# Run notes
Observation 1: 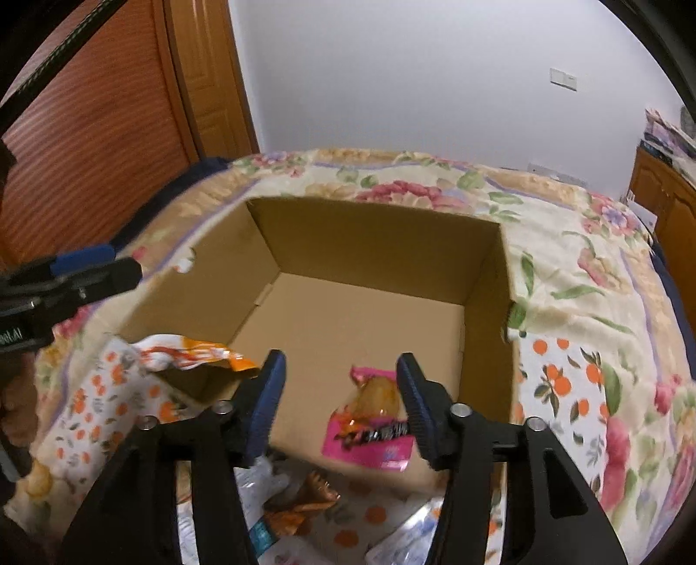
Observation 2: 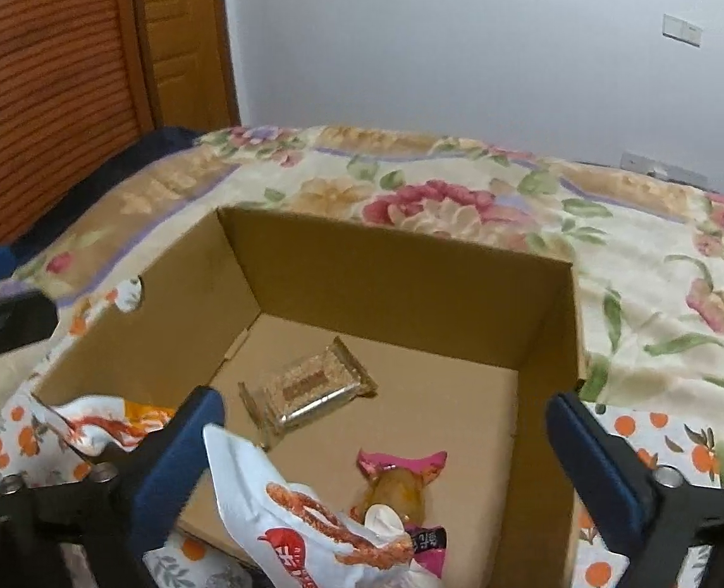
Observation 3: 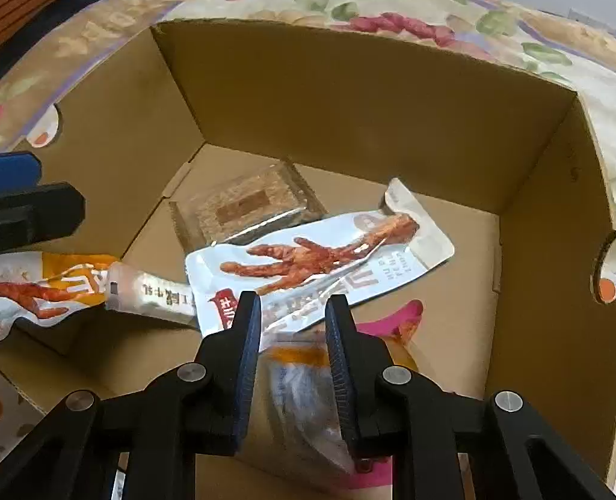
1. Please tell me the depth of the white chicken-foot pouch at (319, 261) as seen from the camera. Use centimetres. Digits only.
24
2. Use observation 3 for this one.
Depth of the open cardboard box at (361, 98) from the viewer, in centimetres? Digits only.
23
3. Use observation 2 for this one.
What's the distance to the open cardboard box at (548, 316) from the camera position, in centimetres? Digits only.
27
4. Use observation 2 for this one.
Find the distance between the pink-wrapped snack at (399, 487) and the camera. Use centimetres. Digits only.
23
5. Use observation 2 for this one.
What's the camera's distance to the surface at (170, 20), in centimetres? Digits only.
119
